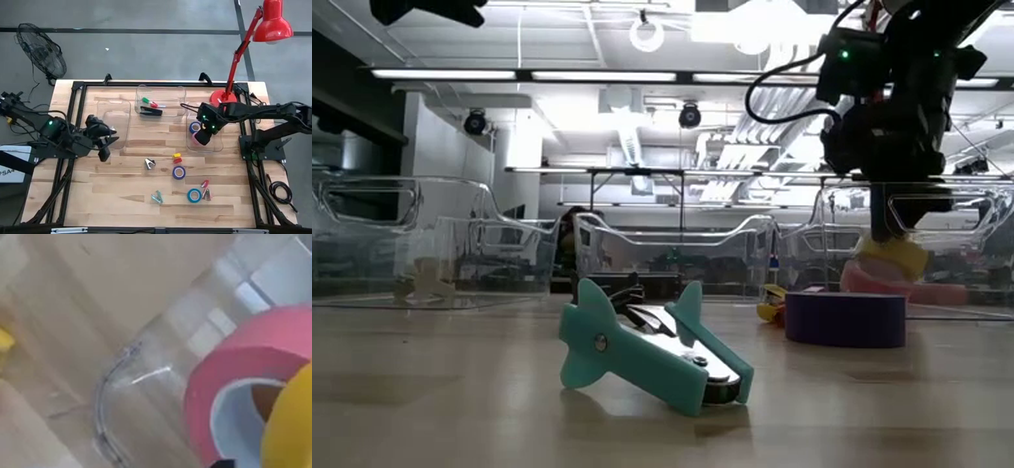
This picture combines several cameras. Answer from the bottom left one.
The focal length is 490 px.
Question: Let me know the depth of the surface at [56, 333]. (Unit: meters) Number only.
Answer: 0.205

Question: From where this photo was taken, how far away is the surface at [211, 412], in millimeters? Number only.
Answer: 131

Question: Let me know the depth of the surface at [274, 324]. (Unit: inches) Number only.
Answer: 4.8

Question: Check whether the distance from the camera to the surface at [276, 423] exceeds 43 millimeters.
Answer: Yes.

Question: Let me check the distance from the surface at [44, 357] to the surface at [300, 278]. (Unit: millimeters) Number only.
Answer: 107

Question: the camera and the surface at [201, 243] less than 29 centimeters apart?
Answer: Yes.

